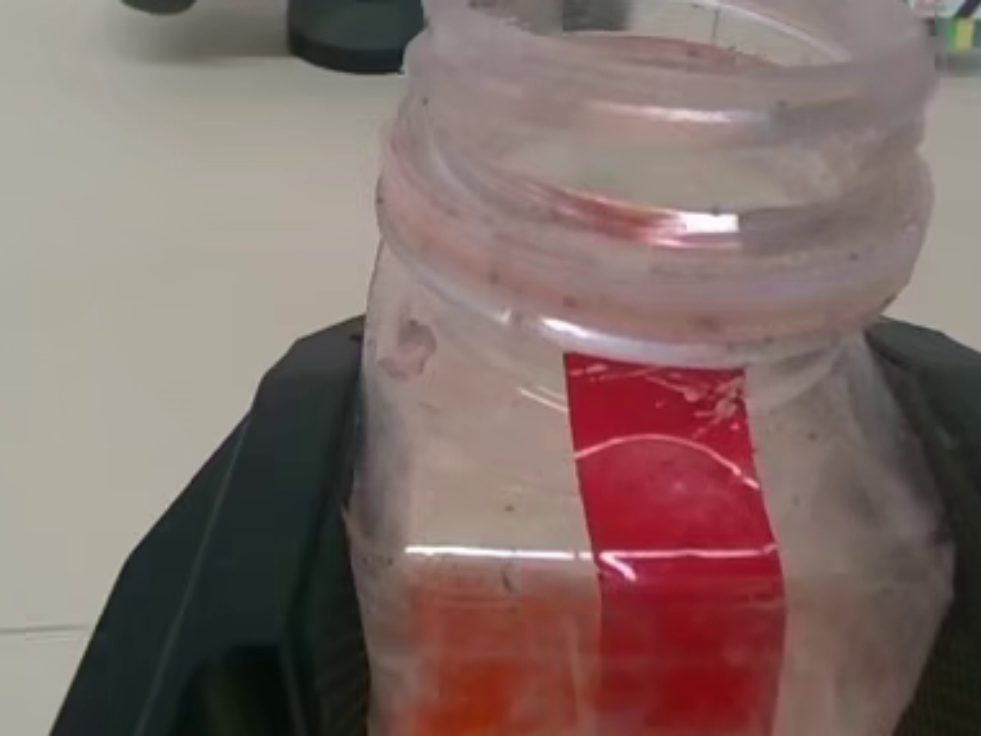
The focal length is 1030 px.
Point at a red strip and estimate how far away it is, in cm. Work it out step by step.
Location: (685, 546)
Opposite edges: (602, 611), (782, 601)
Size in the image = √((782 - 602)² + (611 - 601)²) = 180 px
Real size ≈ 1.1 cm
Depth = focal length × real size / size in the image = 1030 × 1.1 / 180 = 6.3 cm
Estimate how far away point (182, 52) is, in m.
0.432
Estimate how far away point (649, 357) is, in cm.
6.8
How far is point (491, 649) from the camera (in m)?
0.064
